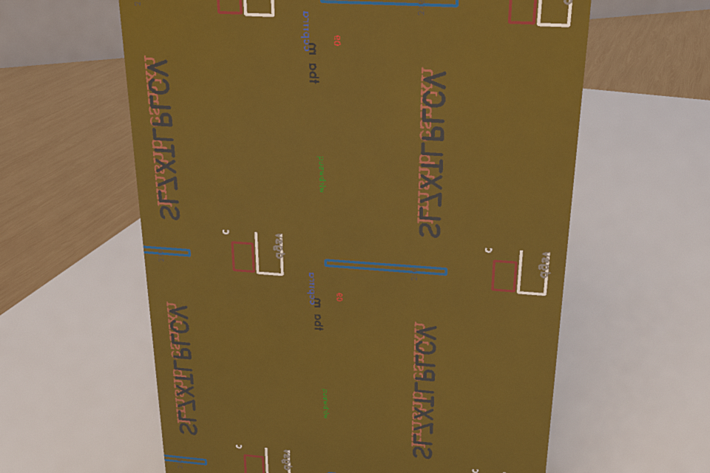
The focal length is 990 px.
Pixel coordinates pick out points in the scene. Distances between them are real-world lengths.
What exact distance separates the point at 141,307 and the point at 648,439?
0.665 ft

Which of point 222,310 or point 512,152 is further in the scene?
point 222,310

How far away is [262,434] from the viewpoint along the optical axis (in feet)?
0.803

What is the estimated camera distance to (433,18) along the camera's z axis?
0.196 m

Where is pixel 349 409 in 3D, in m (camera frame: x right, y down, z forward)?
(-0.001, 0.042, 0.237)

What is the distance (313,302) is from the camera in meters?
0.227

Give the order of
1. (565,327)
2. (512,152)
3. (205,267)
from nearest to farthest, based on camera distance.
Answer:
(512,152) < (205,267) < (565,327)

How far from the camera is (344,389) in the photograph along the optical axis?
235 millimetres

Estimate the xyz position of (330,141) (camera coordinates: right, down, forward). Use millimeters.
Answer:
(-5, -20, 210)

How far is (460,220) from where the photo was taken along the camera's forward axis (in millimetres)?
212

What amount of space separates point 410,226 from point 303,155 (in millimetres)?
28

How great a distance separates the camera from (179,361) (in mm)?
240

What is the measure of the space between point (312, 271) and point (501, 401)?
0.054 metres

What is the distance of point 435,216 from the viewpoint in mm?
213

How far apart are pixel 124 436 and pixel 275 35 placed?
0.170m

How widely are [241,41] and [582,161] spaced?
38.4cm

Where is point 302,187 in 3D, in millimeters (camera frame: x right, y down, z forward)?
(-11, -11, 215)

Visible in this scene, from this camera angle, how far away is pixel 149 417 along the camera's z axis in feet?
1.084

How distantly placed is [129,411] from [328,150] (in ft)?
0.531

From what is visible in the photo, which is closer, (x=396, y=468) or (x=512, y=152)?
(x=512, y=152)

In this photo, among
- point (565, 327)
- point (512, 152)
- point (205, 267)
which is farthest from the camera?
point (565, 327)

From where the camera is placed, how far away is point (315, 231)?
8.63 inches

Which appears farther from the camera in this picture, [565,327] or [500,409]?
[565,327]
